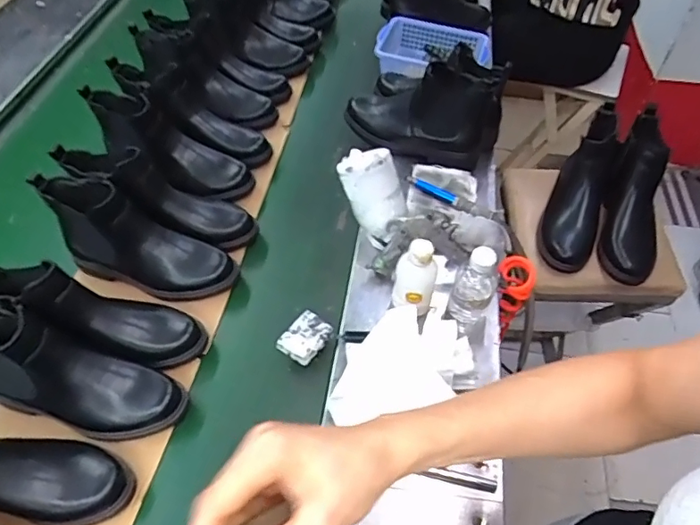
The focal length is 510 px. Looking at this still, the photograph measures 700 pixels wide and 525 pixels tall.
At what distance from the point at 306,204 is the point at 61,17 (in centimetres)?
89.2

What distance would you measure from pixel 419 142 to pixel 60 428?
704 mm

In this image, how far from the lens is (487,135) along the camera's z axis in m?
0.945

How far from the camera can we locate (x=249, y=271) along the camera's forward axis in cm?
86.4

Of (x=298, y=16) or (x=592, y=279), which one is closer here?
(x=592, y=279)

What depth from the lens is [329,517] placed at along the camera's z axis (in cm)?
27.2

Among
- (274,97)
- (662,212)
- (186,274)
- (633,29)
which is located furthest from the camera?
(662,212)

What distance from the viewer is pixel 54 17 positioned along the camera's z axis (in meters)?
1.324

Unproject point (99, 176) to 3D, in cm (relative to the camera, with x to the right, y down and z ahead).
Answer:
(-36.8, -12.7, 78.3)

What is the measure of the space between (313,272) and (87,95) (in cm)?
47.6

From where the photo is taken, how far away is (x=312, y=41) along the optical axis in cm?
124.3

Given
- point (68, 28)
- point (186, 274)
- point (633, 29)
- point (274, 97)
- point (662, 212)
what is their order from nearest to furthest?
point (186, 274)
point (274, 97)
point (68, 28)
point (633, 29)
point (662, 212)

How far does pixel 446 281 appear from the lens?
2.843 feet

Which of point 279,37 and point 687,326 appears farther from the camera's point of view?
point 687,326

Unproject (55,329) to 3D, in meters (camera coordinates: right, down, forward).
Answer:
(-0.356, 0.081, 0.649)

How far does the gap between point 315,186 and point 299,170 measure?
0.223ft

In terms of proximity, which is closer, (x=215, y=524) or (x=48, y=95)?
(x=215, y=524)

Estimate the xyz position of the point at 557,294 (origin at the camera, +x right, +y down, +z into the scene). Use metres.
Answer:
(0.368, 0.056, 0.878)

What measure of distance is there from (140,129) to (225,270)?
28.3cm

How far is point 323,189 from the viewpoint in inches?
38.37

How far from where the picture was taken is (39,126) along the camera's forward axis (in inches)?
42.29

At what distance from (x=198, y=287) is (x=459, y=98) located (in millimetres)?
536

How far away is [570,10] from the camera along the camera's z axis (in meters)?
1.219
